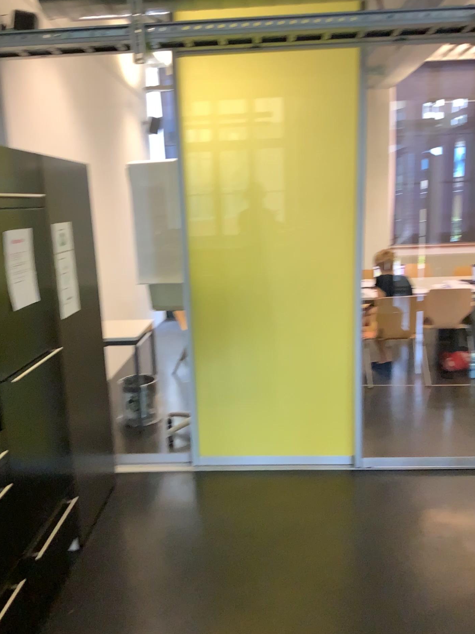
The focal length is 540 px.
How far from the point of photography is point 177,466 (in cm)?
343

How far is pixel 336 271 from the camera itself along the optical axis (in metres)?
3.17

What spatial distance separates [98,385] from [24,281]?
107cm

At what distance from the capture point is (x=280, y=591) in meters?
2.32

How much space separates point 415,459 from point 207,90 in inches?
99.5

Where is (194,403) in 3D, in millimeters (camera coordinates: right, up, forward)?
(-270, -544, 3402)

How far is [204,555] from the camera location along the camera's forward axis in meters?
2.57

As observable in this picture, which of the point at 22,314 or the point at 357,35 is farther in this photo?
the point at 357,35

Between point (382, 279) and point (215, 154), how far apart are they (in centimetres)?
215

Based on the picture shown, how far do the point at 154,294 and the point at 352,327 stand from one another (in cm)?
146

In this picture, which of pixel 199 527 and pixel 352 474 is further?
pixel 352 474

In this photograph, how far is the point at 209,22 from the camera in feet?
7.40

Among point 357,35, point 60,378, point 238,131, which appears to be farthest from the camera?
point 238,131

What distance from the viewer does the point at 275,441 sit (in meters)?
3.44

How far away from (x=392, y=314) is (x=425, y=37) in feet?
8.77

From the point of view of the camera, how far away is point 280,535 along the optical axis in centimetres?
272

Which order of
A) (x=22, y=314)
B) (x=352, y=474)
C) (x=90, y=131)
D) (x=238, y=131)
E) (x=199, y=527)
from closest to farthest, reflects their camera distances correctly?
(x=22, y=314) → (x=199, y=527) → (x=238, y=131) → (x=352, y=474) → (x=90, y=131)

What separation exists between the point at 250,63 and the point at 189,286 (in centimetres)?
130

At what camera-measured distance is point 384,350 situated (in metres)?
4.80

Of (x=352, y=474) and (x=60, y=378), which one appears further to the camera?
(x=352, y=474)

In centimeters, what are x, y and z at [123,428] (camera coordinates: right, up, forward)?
(-86, -84, 407)

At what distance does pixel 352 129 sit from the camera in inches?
118

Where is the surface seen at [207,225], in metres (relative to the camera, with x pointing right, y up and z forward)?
(-0.18, 0.54, 3.17)
